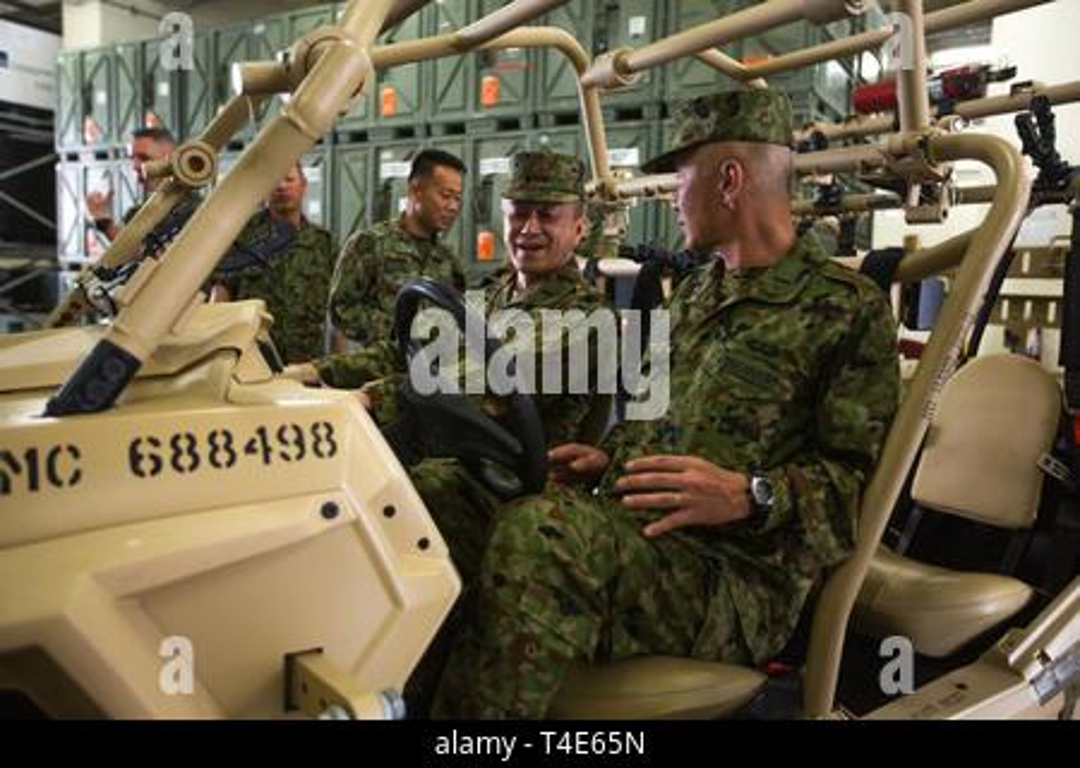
(1) Which is nearest the camera out of the man wearing military cap at <709, 459> and the vehicle seat at <970, 488>?
Solution: I'd say the man wearing military cap.
(2) Which is of larger size, the camouflage patrol cap at <728, 123> or the steering wheel?
Solution: Looks like the steering wheel.
(3) Find the true width of the man wearing military cap at <709, 459>.
Solution: It's about 0.39 meters across.
